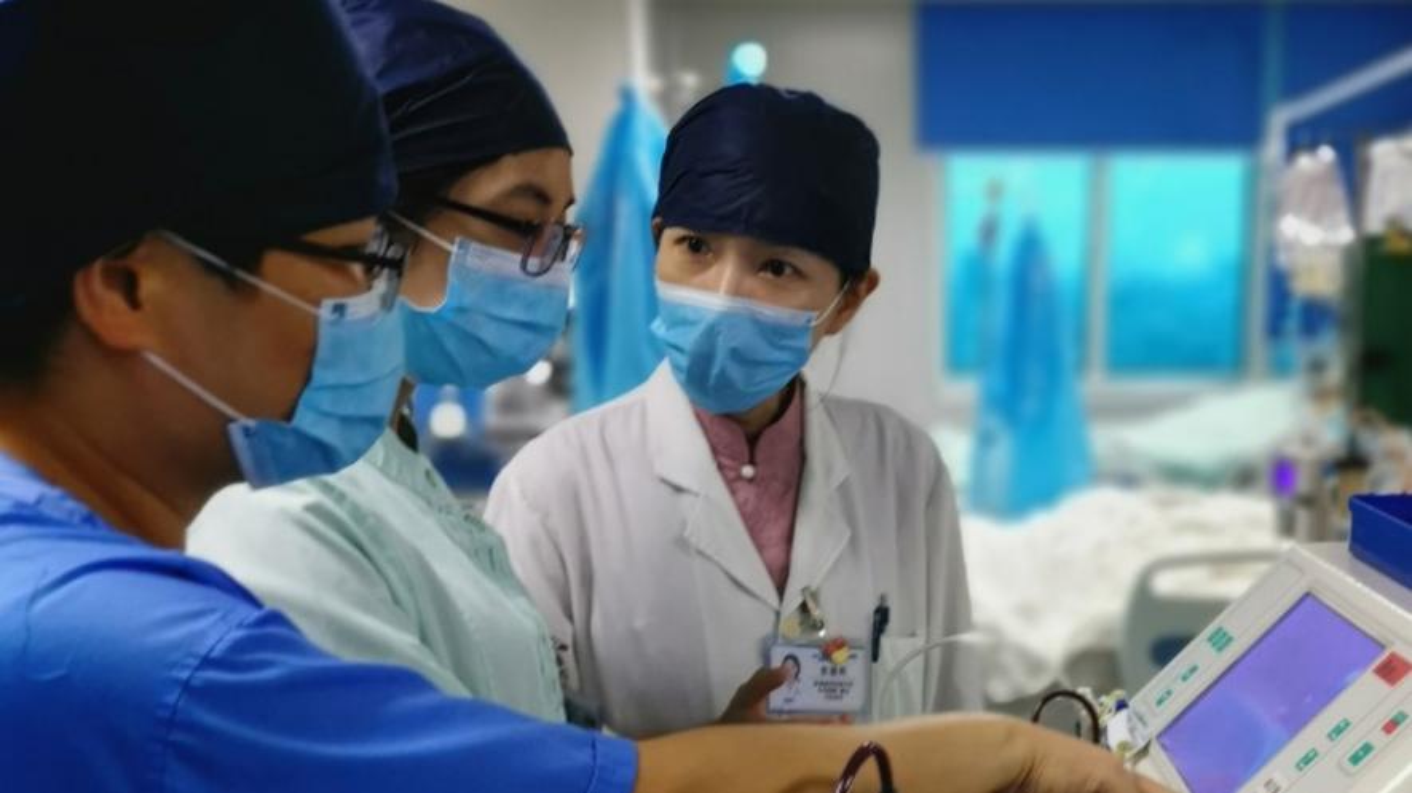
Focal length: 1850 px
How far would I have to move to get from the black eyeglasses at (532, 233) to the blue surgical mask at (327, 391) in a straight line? 30.6 centimetres
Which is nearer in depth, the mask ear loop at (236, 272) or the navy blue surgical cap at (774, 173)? the mask ear loop
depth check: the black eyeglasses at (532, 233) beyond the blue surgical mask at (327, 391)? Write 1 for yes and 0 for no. 1
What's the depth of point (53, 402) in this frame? 102.1 centimetres
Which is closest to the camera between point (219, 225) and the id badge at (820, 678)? point (219, 225)
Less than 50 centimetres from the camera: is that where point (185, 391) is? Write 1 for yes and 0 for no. 0
